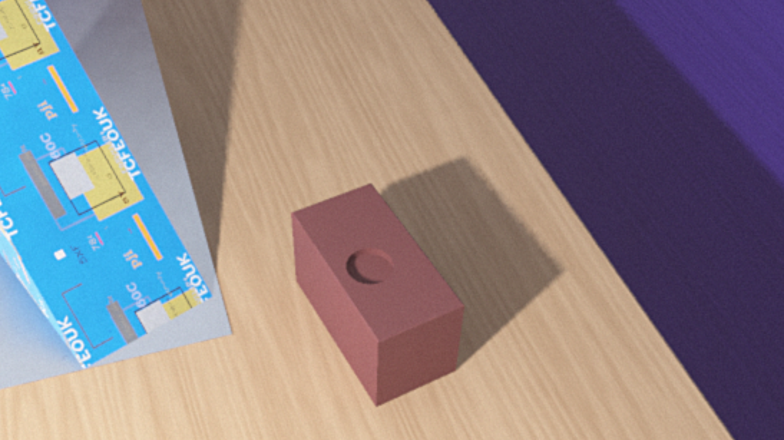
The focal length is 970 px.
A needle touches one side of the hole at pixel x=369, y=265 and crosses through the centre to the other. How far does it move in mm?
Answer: 17
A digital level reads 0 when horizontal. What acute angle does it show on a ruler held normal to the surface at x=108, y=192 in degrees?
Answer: 52
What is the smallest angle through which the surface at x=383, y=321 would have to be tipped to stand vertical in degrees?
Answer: 90
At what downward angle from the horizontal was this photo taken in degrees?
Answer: 47
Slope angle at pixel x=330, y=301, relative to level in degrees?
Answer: 90
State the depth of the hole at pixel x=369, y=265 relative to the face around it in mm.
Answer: 3
